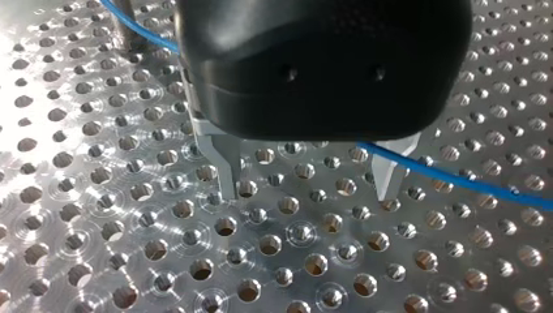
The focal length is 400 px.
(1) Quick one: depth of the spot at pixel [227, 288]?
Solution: 15.1 centimeters
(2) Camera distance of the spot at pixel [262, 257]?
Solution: 15.9 centimeters
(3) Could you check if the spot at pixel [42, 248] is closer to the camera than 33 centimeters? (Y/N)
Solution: Y
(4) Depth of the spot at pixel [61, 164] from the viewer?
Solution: 17.9 centimeters
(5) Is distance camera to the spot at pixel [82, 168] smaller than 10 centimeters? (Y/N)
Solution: N
